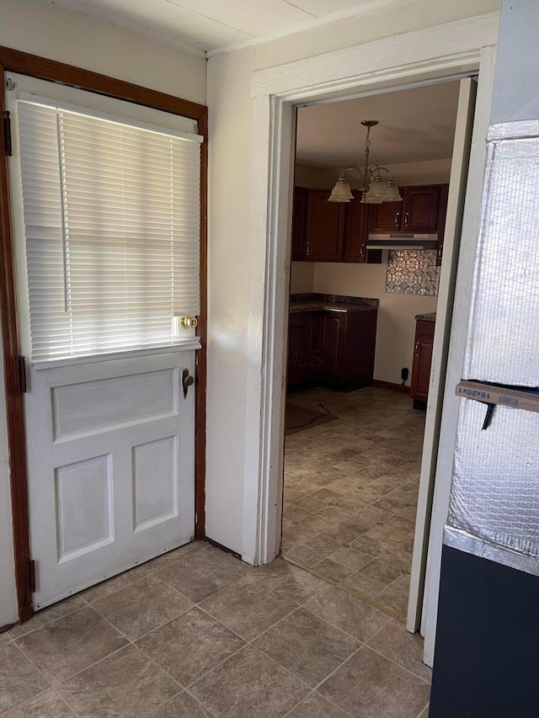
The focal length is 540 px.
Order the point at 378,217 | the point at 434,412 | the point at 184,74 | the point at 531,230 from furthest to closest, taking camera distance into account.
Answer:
the point at 378,217 → the point at 184,74 → the point at 434,412 → the point at 531,230

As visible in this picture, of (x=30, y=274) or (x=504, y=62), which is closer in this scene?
(x=504, y=62)

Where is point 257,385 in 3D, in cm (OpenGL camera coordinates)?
(-6, -12, -246)

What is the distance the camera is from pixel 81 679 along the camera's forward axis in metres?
1.89

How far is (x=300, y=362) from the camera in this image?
585 cm

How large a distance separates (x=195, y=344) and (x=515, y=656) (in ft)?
6.00

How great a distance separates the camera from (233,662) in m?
1.99

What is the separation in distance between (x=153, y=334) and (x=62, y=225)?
0.61 m

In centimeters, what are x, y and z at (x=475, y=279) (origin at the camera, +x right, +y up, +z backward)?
(45, 17, -118)

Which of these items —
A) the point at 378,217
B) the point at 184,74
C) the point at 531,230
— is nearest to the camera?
the point at 531,230

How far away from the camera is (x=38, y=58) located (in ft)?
6.25

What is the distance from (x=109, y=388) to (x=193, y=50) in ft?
4.98

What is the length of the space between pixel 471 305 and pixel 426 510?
1.09m

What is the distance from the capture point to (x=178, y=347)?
2.54 m

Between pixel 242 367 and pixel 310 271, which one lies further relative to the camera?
pixel 310 271

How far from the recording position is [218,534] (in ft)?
9.06

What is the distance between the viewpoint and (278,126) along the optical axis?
2.25 metres

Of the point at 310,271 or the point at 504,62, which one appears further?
the point at 310,271

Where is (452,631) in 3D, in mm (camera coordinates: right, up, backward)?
(432, -644, -1280)

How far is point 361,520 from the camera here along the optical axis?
3121 mm

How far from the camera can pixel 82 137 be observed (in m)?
2.07

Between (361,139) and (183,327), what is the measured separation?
2847mm

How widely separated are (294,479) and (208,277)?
1686 millimetres
